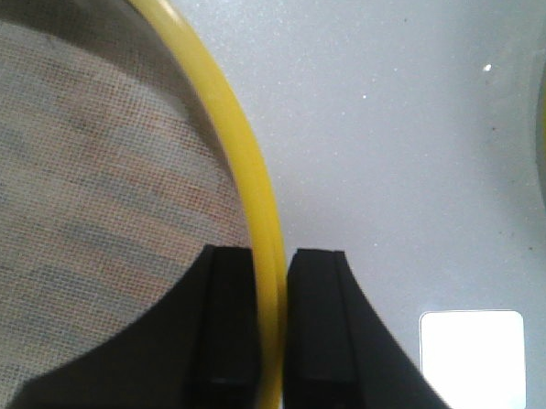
Say whether the point at (544, 21) is located less than 30 cm from the camera that shot this. -> Yes
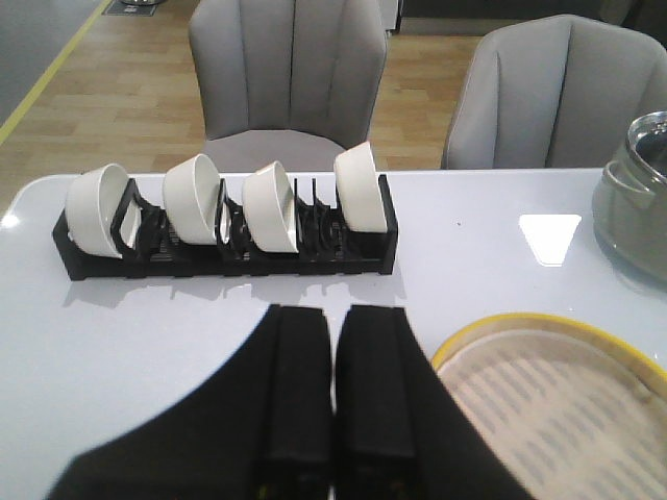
Say whether the point at (513, 279) is located less than 100 cm from the camera that shot this. -> Yes
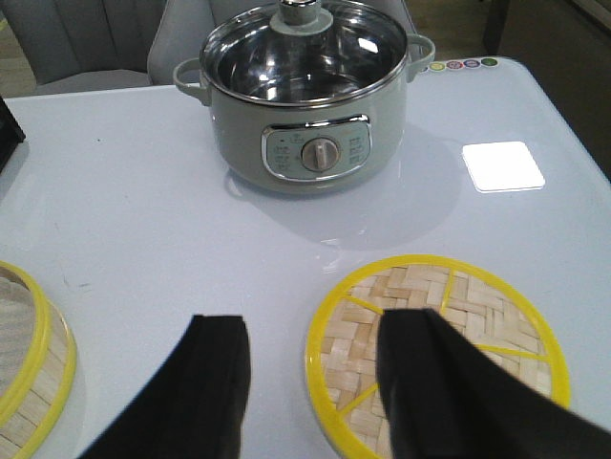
Say whether the point at (221, 383) is located less than 4 cm from the camera that shot this. -> No
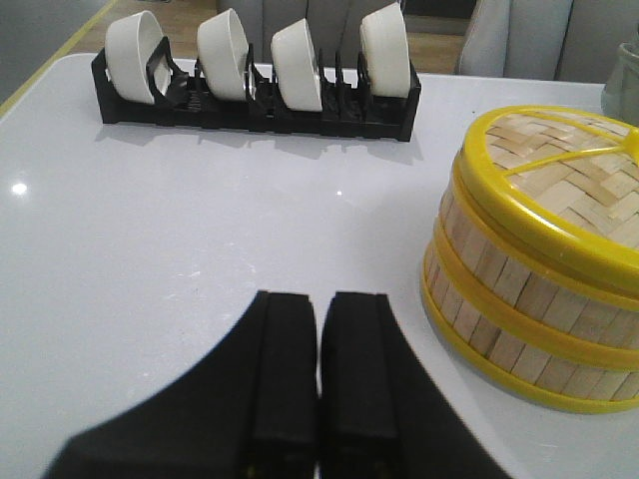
Say whether the point at (483, 21) is located less than 70 cm from the camera that shot this. -> No
